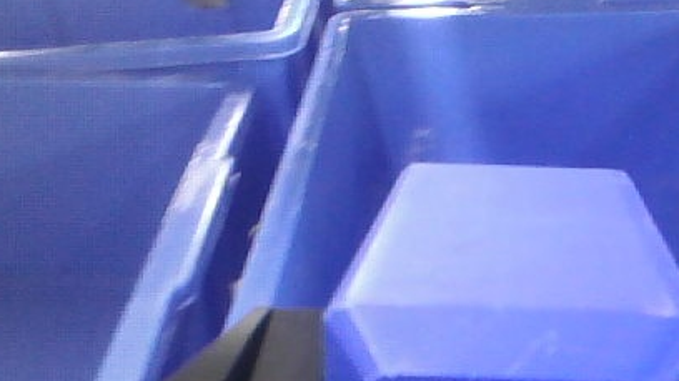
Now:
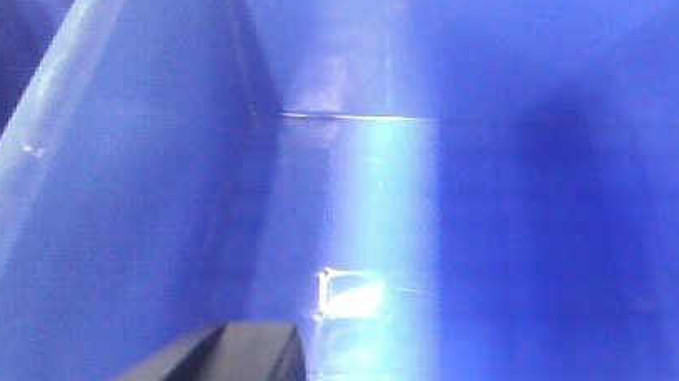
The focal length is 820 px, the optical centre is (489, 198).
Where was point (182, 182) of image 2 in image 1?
[350, 201]
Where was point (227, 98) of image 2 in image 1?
[367, 165]
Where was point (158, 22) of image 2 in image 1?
[341, 105]
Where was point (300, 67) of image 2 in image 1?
[408, 150]
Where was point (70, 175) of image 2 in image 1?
[317, 162]
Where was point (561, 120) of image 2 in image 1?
hidden
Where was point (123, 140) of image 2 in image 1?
[332, 159]
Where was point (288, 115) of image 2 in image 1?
[400, 185]
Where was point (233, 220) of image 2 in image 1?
hidden
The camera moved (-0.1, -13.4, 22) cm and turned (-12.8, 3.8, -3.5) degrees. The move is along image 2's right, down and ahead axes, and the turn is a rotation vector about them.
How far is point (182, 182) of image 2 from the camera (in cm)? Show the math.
In image 1: (350, 201)
Lens distortion: small
With the camera's turn undone = (350, 201) rotated by (12.8, -3.8, 3.5) degrees = (295, 3)
Disparity in y = 3 - 182 = -179 px
Pixels from centre = 3 - 198 = -195 px
Depth = (focal length * move down - pixels from centre * move ahead) / disparity = (820 * (-13.4) - (-195) * 22) / (-179) = (-10988 - (-4290)) / (-179) = -6698 / (-179) = 37.4 cm
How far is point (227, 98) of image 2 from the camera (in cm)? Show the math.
In image 1: (367, 165)
Lens distortion: small
With the camera's turn undone = (367, 165) rotated by (12.8, -3.8, 3.5) degrees = (313, -35)
Disparity in y = -35 - 98 = -133 px
Pixels from centre = -35 - 198 = -233 px
Depth = (focal length * move down - pixels from centre * move ahead) / disparity = (820 * (-13.4) - (-233) * 22) / (-133) = (-10988 - (-5126)) / (-133) = -5862 / (-133) = 44.1 cm
